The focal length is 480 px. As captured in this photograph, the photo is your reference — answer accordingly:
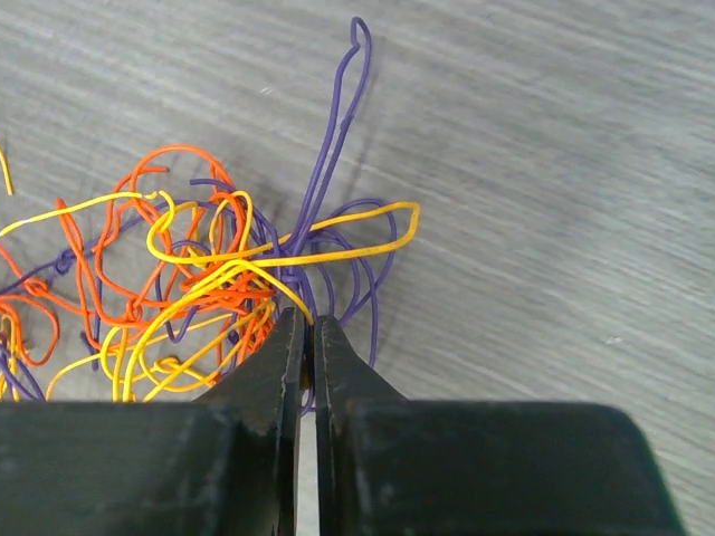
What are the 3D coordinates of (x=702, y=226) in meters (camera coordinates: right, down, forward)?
(0.114, -0.014, 0.169)

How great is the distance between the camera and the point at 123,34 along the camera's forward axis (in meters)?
0.191

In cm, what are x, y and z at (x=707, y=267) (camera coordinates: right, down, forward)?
(11.6, 0.0, 17.0)

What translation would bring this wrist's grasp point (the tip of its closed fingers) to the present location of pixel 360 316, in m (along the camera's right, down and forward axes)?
(0.016, 0.001, 0.039)

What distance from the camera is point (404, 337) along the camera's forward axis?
0.186m

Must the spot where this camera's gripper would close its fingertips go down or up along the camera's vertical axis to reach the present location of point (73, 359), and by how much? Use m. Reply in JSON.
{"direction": "down", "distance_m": 0.024}

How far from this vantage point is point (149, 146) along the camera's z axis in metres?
0.194

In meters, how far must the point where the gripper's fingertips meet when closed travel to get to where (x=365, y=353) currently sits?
0.047

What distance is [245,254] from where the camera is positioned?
6.31 inches

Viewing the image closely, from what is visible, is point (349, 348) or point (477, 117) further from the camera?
point (477, 117)

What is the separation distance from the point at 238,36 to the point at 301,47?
2.6cm

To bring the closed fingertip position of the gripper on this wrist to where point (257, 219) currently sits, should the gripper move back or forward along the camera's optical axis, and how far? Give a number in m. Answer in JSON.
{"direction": "forward", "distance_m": 0.035}

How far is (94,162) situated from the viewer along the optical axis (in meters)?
0.198

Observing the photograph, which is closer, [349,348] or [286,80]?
[349,348]

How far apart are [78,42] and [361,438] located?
0.226 m

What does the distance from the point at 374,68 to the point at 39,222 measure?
160mm

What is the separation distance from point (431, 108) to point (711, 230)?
0.101m

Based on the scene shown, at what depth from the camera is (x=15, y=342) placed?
0.688 ft

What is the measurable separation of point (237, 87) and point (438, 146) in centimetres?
8.1

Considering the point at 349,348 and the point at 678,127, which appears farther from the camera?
the point at 678,127

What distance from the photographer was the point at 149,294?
0.655 feet

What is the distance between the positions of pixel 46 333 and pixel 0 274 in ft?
0.117

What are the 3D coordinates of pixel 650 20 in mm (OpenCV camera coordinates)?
(95, -81, 165)

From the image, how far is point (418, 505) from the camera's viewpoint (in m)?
0.031

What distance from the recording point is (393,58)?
17.7 cm
